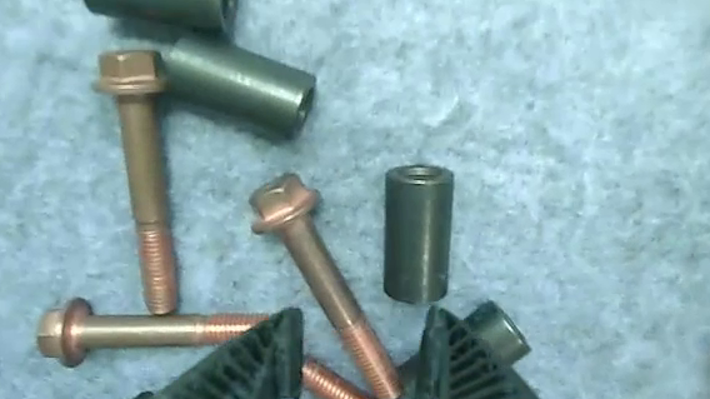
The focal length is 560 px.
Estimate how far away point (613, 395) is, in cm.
16.8
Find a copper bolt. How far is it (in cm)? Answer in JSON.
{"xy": [133, 79], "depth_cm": 14.0}
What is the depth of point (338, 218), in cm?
16.0
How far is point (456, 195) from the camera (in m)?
0.155
